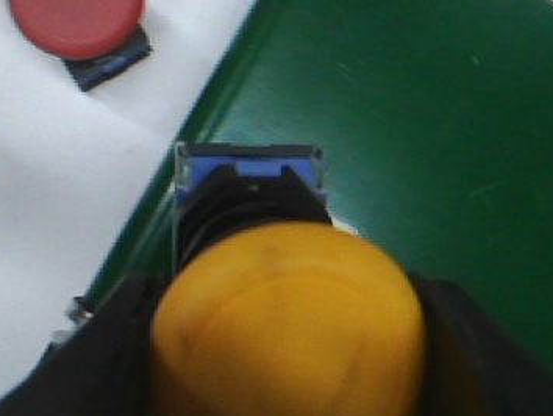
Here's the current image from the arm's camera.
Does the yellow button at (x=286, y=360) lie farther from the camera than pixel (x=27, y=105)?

No.

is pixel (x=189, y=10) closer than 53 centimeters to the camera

Yes.

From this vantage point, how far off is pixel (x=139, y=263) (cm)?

22.6 centimeters.

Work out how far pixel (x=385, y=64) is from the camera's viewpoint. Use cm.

23.7 centimeters.

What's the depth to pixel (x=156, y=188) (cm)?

23.0 centimeters.

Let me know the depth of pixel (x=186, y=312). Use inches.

4.0 inches.

